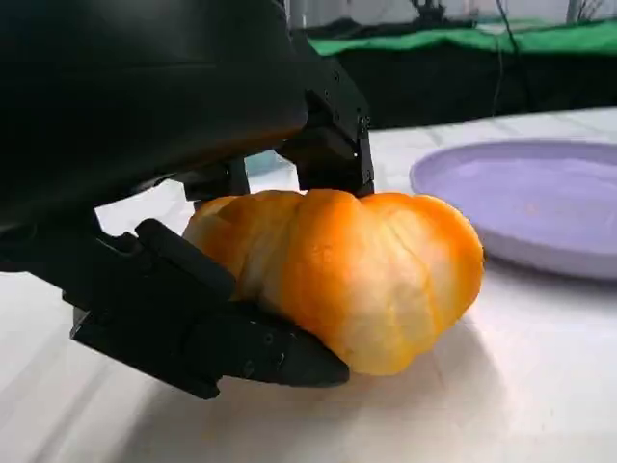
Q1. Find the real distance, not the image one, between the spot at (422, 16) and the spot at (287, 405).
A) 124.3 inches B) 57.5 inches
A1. B

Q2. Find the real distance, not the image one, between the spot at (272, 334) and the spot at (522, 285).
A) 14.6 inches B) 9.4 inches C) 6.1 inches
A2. C

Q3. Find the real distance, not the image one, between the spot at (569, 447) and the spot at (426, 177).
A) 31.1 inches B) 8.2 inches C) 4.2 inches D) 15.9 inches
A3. B

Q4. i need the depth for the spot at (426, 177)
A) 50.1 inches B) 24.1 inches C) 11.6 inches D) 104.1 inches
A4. C

